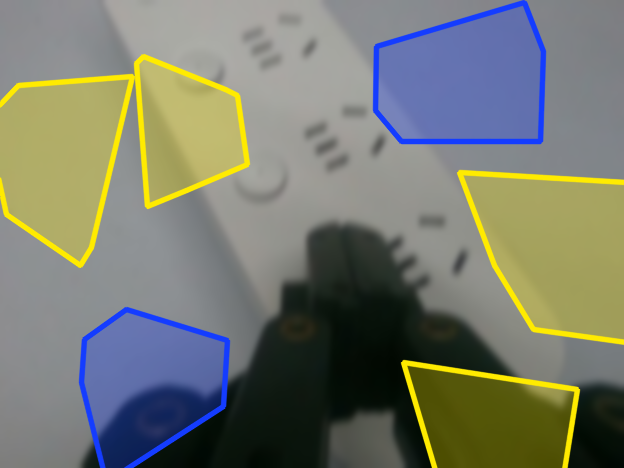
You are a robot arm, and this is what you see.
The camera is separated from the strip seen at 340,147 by 12.6 centimetres.
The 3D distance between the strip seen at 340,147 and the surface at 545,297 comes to 9.1 centimetres.
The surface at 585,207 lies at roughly 16.6 centimetres from the camera.
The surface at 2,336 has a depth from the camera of 12.7 centimetres.
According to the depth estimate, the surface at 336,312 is 7.1 centimetres from the camera.
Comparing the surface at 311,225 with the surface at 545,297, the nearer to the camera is the surface at 311,225.
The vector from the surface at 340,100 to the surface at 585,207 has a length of 10.7 centimetres.
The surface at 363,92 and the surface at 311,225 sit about 4.9 centimetres from each other.
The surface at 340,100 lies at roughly 13.2 centimetres from the camera.
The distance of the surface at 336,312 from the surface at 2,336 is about 11.6 centimetres.
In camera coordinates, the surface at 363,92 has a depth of 13.4 centimetres.
